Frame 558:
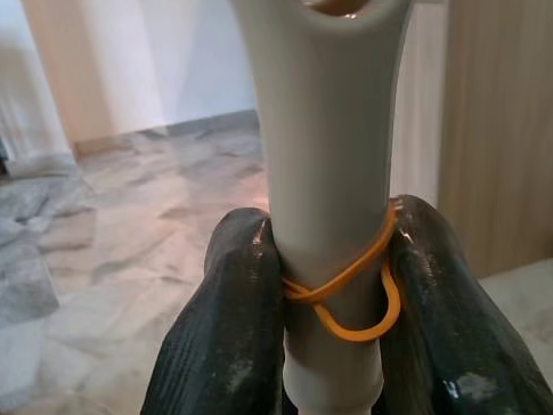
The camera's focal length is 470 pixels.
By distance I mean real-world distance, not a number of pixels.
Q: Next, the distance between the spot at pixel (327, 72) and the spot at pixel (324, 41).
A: 4mm
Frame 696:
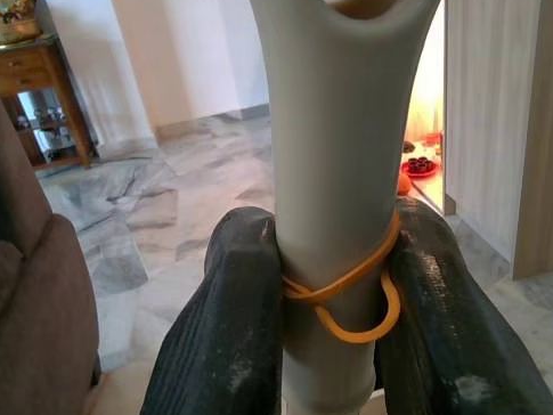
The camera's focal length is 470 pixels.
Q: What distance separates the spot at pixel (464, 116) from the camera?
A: 1328mm
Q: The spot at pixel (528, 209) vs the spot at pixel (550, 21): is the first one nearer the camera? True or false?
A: false
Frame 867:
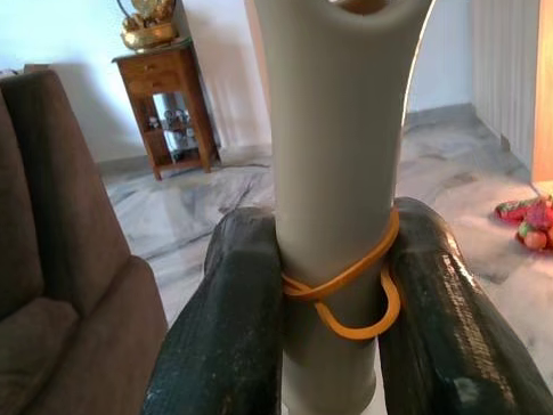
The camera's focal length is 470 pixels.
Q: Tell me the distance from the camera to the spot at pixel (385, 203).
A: 73mm
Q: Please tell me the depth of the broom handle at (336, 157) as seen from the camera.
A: 66mm
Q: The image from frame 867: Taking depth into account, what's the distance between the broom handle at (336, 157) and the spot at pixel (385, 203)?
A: 13mm
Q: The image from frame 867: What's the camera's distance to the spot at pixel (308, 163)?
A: 67mm
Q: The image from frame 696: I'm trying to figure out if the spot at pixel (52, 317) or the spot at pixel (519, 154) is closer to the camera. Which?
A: the spot at pixel (52, 317)
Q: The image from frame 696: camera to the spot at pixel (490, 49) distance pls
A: 1131mm
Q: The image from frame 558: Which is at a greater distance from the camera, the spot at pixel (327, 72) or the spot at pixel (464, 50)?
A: the spot at pixel (464, 50)
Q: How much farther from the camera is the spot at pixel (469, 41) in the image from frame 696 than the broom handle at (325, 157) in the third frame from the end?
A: 1159mm
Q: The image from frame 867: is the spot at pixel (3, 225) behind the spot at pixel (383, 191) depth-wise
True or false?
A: true
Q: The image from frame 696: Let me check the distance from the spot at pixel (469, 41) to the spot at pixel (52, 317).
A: 1196mm
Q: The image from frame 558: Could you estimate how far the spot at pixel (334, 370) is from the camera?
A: 88mm
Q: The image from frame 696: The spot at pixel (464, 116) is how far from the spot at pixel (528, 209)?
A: 343mm
